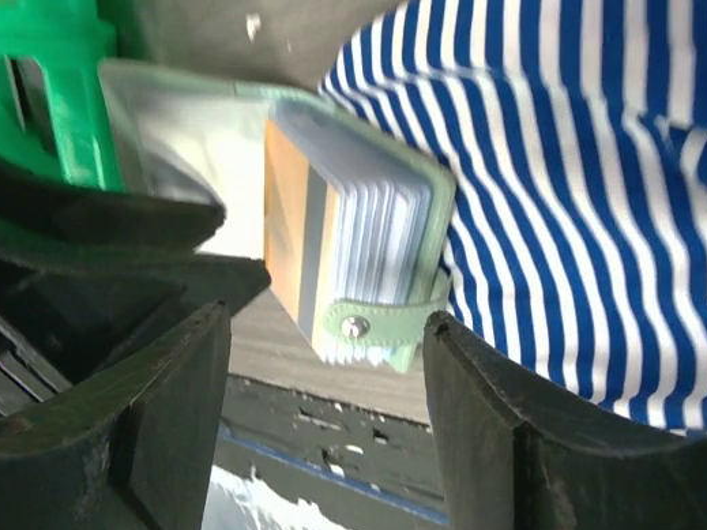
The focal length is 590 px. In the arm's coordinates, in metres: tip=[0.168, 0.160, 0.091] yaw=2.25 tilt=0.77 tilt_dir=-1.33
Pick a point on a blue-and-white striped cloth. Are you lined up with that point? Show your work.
Blue-and-white striped cloth: pixel (650, 76)
Spot straight below the gripper: (468, 212)
Gap right in the image: about 0.046 m
Gap up in the image: about 0.057 m
Image right, in the arm's axes = (cos(yaw), sin(yaw)) = (cos(2.25), sin(2.25)) = (-0.628, 0.778)
Image up, in the arm's axes = (-sin(yaw), cos(yaw)) = (-0.778, -0.628)
Move = gap right * image right + gap up * image up = 0.046 * (-0.628, 0.778) + 0.057 * (-0.778, -0.628) = (-0.073, 0.000) m
Target = tip + move = (0.168, 0.160) + (-0.073, 0.000) = (0.095, 0.160) m
Length of the move = sqrt((-0.073)^2 + 0.000^2) = 0.073 m
Lined up (within 0.02 m)? 0.073 >= 0.02, so no
